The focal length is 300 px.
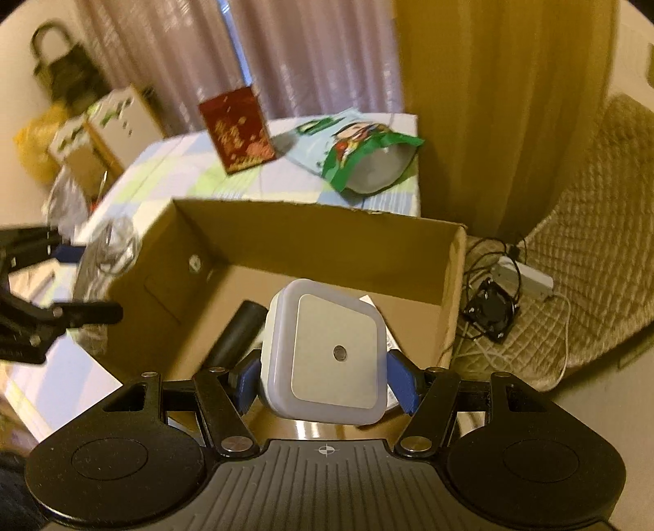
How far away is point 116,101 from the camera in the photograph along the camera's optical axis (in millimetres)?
976

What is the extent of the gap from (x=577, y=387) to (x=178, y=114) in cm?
225.8

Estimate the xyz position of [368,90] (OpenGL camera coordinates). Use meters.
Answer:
(0.207, 0.951, -1.283)

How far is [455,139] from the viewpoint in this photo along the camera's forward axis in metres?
0.626

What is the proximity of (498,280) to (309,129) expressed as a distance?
547 millimetres

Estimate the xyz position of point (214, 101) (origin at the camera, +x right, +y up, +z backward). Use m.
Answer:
(-0.191, 0.312, -0.432)

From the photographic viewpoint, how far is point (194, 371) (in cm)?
33.6

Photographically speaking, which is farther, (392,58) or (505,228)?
(392,58)

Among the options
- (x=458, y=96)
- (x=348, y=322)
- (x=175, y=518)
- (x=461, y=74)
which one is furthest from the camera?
(x=458, y=96)

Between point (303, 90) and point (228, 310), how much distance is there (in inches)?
56.29

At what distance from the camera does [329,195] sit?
18.51 inches

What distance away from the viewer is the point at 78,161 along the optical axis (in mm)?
994

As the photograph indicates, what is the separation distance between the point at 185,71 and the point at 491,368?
1.928 metres

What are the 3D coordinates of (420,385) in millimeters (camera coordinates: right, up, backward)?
(31, -34, -93)

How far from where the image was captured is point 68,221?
3.343 feet

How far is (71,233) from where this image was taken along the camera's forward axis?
1.028 m

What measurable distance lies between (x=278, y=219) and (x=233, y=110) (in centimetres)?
30.4

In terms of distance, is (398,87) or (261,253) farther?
(398,87)

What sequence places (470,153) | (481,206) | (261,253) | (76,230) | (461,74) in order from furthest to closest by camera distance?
1. (76,230)
2. (481,206)
3. (470,153)
4. (461,74)
5. (261,253)

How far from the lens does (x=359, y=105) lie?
1375 millimetres

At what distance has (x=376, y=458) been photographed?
5.2cm

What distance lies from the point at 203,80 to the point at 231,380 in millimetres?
1832
